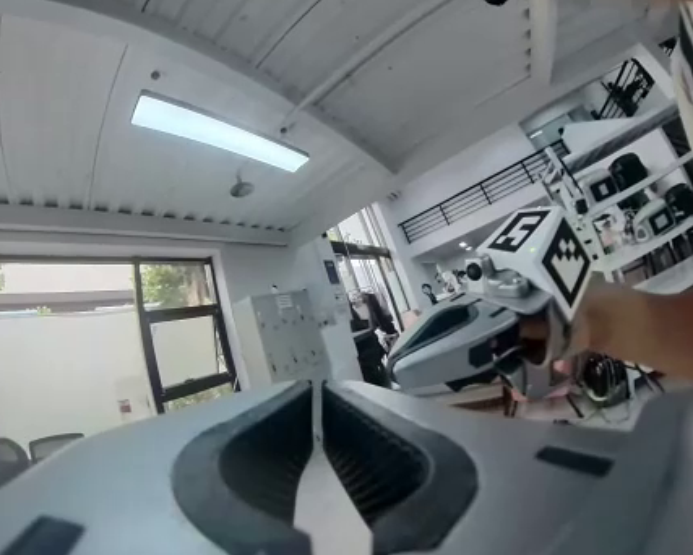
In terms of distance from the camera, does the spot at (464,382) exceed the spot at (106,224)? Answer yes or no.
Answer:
No.
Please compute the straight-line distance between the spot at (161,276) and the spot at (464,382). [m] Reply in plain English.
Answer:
Somewhere around 3.11 m.
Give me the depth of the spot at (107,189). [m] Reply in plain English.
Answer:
Close to 1.44 m.
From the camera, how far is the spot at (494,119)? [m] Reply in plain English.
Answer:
2.12 m from the camera.
